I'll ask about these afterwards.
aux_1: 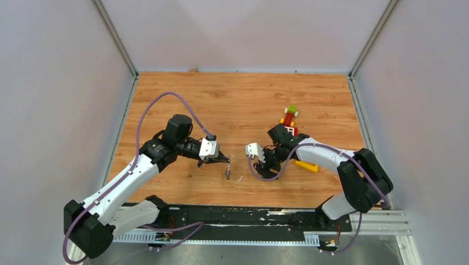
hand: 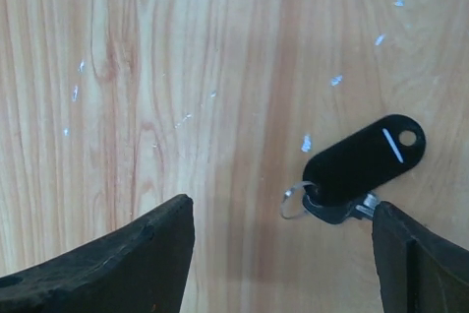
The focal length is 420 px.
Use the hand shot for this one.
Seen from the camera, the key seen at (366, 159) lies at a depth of 15.9cm.
